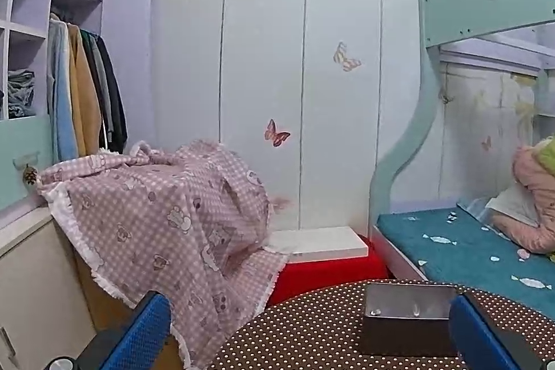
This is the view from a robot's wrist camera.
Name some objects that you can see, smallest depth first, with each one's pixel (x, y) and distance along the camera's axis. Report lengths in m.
1. hanging brown jacket: [86, 113], 1.057 m
2. white flat box: [337, 242], 1.644 m

